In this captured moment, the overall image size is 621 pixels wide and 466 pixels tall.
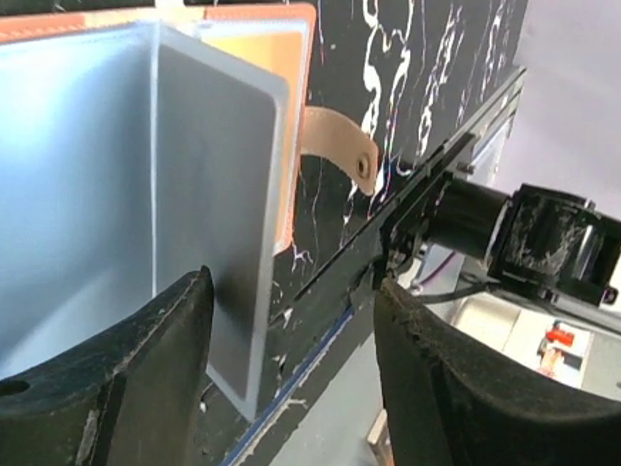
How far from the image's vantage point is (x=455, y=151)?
0.515 meters

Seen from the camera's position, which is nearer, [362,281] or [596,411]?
[596,411]

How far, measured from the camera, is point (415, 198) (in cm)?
44.0

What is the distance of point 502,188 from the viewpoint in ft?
2.544

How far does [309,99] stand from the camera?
0.818 feet

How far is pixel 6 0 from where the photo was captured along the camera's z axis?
11.7cm

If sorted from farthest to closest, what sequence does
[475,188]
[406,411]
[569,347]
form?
[569,347]
[475,188]
[406,411]

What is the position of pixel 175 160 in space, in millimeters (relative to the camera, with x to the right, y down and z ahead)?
(-36, -20, 150)

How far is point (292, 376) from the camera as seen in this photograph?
0.360 metres

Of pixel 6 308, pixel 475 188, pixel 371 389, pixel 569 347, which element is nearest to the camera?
pixel 6 308

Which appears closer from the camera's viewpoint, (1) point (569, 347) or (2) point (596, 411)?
(2) point (596, 411)

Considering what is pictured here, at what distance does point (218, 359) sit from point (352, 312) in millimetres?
254

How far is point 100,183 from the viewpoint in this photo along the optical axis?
14.3cm

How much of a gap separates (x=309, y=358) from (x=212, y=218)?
0.244m

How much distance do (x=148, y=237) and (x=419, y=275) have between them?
1.436 ft

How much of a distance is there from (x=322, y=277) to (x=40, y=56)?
247 millimetres

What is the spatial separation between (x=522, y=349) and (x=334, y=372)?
1.522 ft

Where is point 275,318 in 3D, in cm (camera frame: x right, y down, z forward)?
(-1.9, 4.6, 30.3)

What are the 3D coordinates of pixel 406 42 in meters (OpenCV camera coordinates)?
(0.056, -0.112, 0.326)

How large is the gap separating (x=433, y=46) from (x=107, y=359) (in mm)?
338

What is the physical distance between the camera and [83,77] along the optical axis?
12.8 centimetres

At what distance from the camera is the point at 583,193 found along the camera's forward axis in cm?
71.6

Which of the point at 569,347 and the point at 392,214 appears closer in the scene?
the point at 392,214
